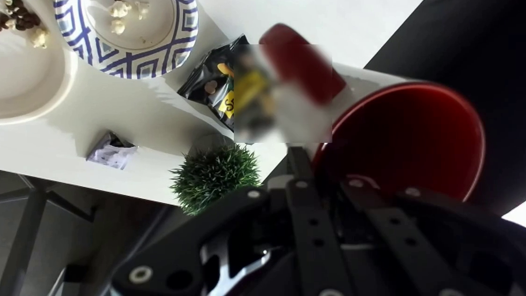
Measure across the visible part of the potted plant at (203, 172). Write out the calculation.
Real span ≈ 12.7 cm
Opposite edges: (172, 188), (250, 151)
Span in pixels = √((250 - 172)² + (188 - 151)²) = 86 px
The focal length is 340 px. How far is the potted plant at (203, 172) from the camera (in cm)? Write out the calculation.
Distance from the camera = focal length · real span / span in pixels = 340 · 12.7 / 86 = 50.2 cm
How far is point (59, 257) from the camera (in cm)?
176.0
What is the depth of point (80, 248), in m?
1.755
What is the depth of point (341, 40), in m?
0.493
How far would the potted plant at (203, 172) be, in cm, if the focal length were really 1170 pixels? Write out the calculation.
Distance from the camera = focal length · real span / span in pixels = 1170 · 12.7 / 86 = 172.8 cm
